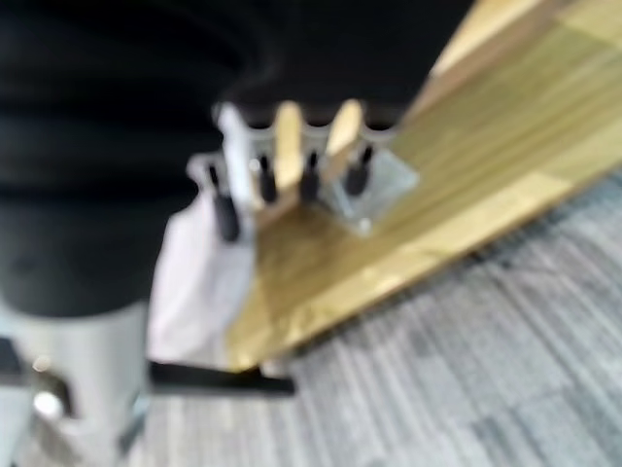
Question: I need to know: is the spot at pixel (46,310) over 43 millimeters from the camera?
[a] No
[b] Yes
Answer: [b] Yes

Question: I need to know: is the spot at pixel (417,40) over 100 millimeters from the camera?
[a] Yes
[b] No
Answer: [b] No

Question: I need to know: is the spot at pixel (137,271) over 40 millimeters from the camera?
[a] No
[b] Yes
Answer: [b] Yes

Question: I need to know: is the spot at pixel (207,172) over 280 millimeters from the camera?
[a] Yes
[b] No
Answer: [b] No

Question: I need to know: is the spot at pixel (362,53) over 100 millimeters from the camera?
[a] Yes
[b] No
Answer: [b] No

Question: I need to know: is the spot at pixel (266,107) over 79 millimeters from the camera?
[a] No
[b] Yes
Answer: [b] Yes

Question: how far away is the spot at pixel (259,156) from the camera in this shot
[a] 86 millimeters
[b] 689 millimeters
[c] 172 millimeters
[d] 344 millimeters
Answer: [c] 172 millimeters

